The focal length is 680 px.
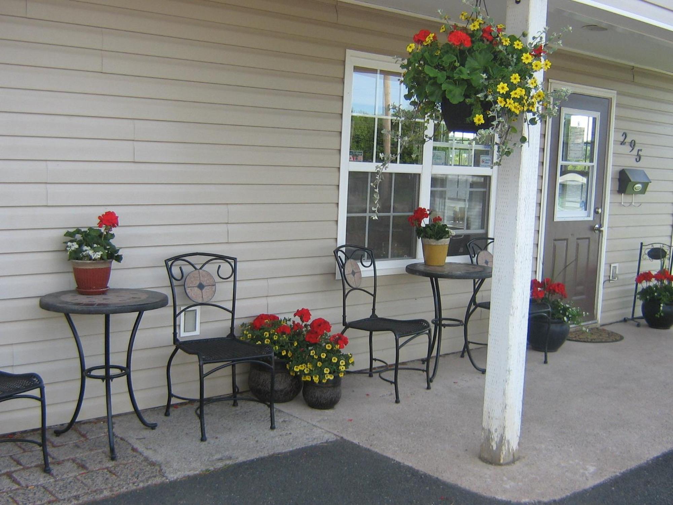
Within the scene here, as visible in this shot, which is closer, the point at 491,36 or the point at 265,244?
the point at 491,36

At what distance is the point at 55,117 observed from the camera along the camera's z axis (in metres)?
3.24

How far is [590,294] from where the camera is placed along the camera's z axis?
6227 millimetres

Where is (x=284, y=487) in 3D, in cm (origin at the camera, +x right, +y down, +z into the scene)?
(-22, 99, 287)

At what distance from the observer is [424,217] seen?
174 inches

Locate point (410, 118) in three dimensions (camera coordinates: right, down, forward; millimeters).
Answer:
(331, -598, 3029)

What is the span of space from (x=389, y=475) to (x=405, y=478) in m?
0.07

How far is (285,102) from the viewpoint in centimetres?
396

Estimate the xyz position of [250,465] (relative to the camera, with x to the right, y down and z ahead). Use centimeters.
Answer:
(-39, 96, 305)

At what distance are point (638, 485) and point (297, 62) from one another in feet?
9.30

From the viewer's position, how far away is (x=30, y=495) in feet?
8.84

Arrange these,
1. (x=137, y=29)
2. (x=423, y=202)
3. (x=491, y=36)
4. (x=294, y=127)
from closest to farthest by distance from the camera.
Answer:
1. (x=491, y=36)
2. (x=137, y=29)
3. (x=294, y=127)
4. (x=423, y=202)

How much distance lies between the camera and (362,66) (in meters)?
4.34

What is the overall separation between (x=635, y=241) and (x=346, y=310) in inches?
141

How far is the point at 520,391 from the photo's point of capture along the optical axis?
3.11 m

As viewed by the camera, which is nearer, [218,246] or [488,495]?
[488,495]

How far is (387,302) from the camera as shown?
4625 millimetres

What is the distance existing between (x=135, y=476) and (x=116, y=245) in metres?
1.17

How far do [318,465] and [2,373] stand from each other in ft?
4.74

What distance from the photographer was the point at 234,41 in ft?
12.2

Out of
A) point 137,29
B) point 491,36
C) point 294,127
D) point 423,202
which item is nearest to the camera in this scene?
point 491,36

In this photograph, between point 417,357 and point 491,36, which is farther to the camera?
point 417,357

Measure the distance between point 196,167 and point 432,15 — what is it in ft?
6.57
